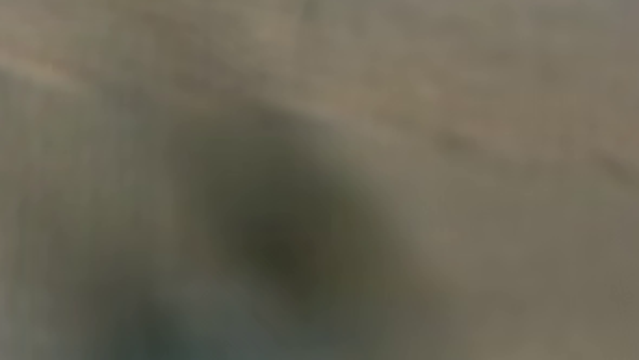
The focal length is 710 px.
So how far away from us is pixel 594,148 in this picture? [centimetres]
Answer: 37.7 cm
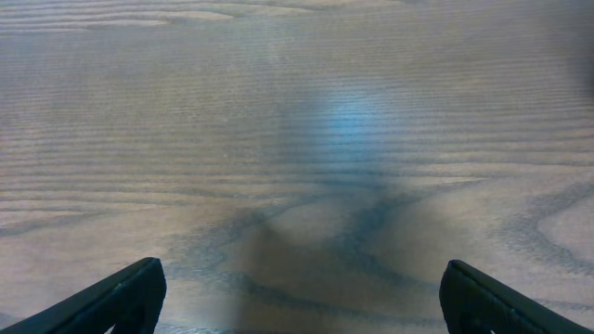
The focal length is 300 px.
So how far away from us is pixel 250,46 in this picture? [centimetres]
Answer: 26.1 cm
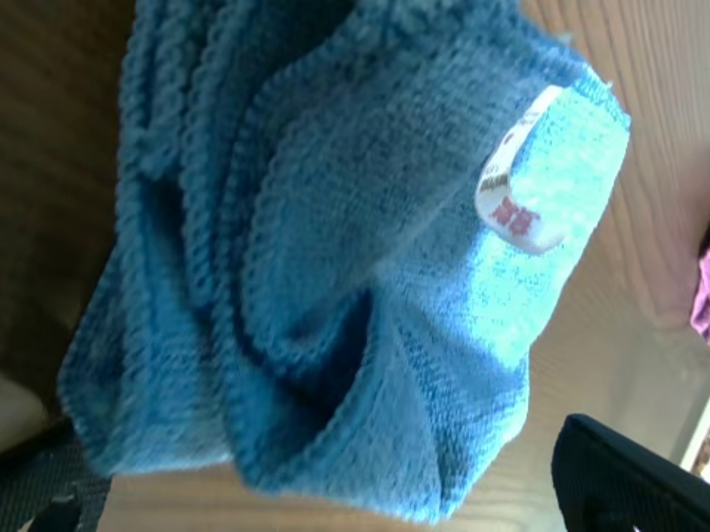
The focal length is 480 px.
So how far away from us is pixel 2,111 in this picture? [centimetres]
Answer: 7.1 cm
